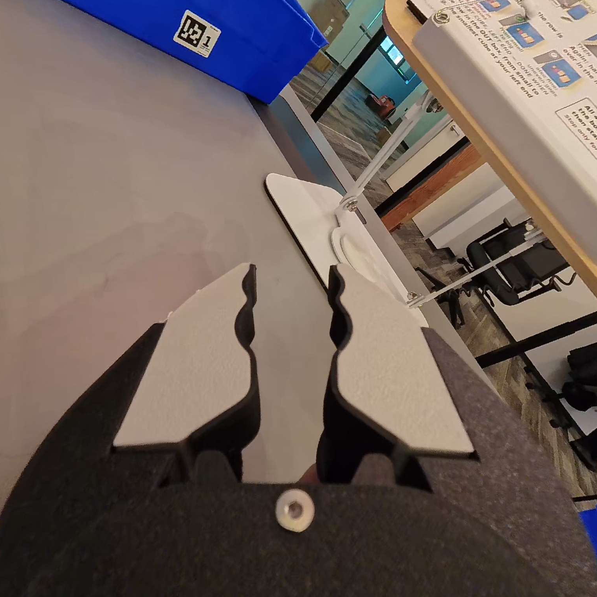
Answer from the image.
The camera is separated from the black square code seen at <197, 34> by thirty centimetres.
The camera sees the printed instruction sheet seen at <567, 51> at a depth of twenty-four centimetres.
The distance between the lens and the point at <194, 110> is twenty-nine centimetres.
From where the picture was taken, the point at <145, 452> is about six centimetres away.
The point at <551, 157> is at a depth of twenty centimetres.
Comparing how far the point at <335, 350> and the point at <421, 314> are from the camera, the farther is the point at <421, 314>.
The straight-line distance between the black square code seen at <197, 34> and the printed instruction sheet seen at <567, 51> is thirty-two centimetres.
Given the point at <10, 16> and the point at <247, 406>, the farther one from the lens is the point at <10, 16>.
